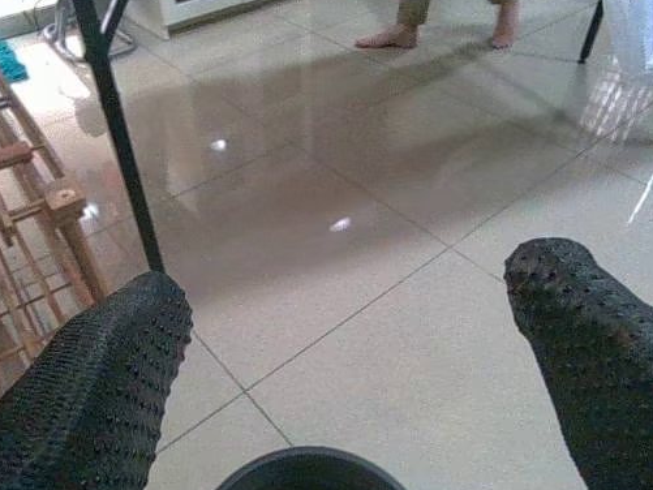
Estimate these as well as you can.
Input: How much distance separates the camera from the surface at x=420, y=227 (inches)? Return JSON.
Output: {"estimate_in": 45.0}
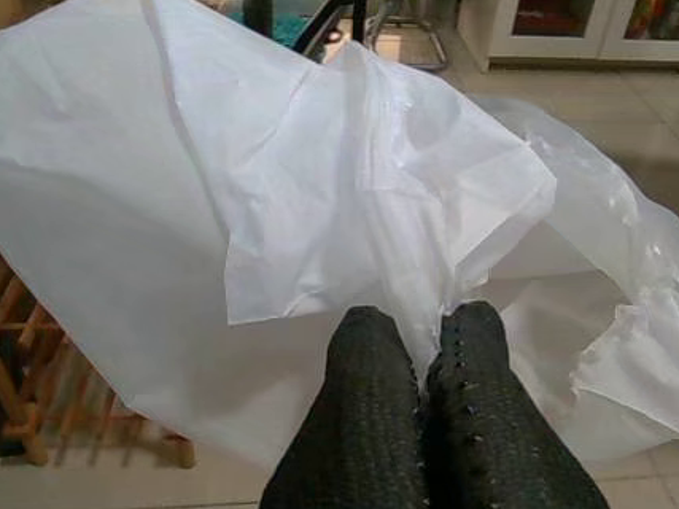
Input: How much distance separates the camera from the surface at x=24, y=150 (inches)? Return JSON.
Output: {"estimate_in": 4.5}
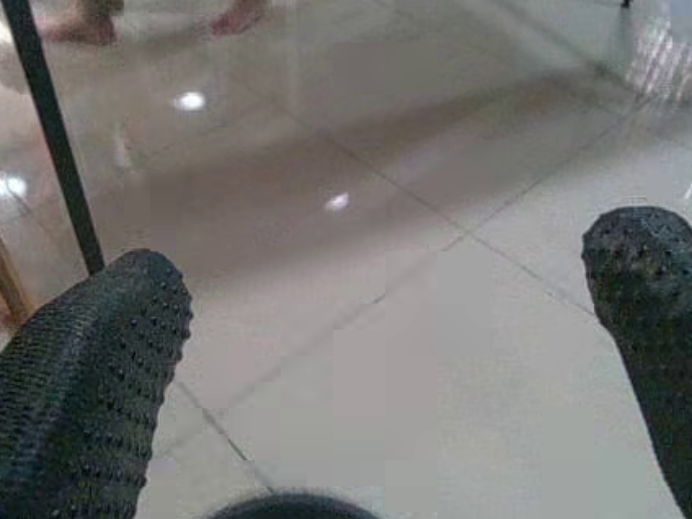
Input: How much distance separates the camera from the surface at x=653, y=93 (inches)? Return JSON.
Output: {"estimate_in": 55.6}
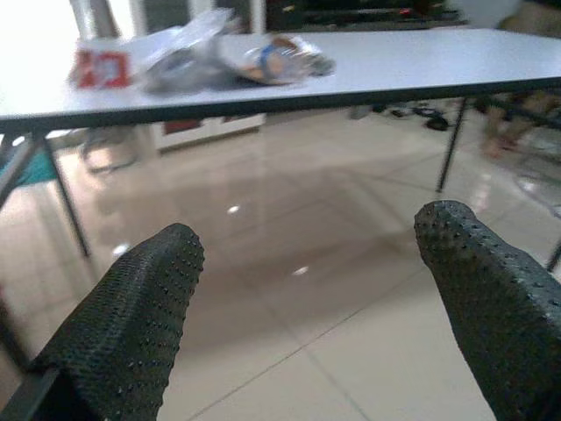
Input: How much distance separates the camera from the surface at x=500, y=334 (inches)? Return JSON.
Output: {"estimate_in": 2.6}
